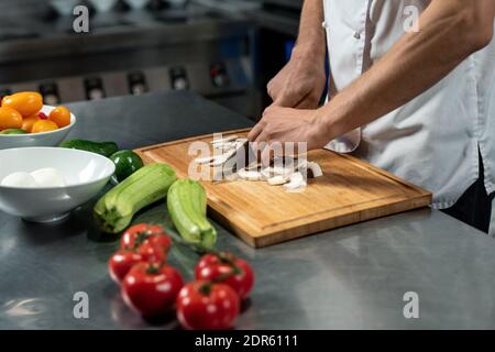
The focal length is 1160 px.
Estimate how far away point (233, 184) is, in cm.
178.7
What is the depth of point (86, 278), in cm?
153.5
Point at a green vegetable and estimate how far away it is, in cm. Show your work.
Position in the image: (133, 196)
Opposite edges: (98, 223), (171, 167)
Apparent size = sqrt((171 - 98)**2 + (223 - 167)**2) = 92 px
Real size ~ 13.3 cm
Depth = focal length * real size / apparent size = 1160 * 13.3 / 92 = 167.7 cm
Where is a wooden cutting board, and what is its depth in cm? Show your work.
Position in the image: (297, 209)
Opposite edges: (143, 158), (427, 205)
Apparent size = sqrt((427 - 143)**2 + (205 - 158)**2) = 288 px
Real size ~ 42.6 cm
Depth = focal length * real size / apparent size = 1160 * 42.6 / 288 = 171.6 cm
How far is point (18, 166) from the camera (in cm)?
174.5
